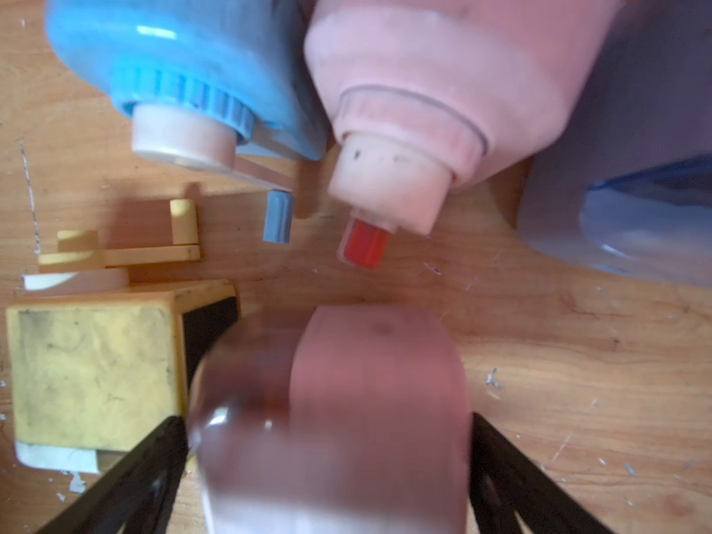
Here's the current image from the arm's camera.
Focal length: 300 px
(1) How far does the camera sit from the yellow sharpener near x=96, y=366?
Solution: 92 mm.
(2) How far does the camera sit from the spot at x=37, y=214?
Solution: 144 mm.
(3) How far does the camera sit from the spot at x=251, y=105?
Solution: 74 mm.
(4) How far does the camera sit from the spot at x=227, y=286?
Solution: 130 mm.
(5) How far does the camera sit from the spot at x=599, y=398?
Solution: 130 mm.
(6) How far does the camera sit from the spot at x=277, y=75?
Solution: 67 mm.
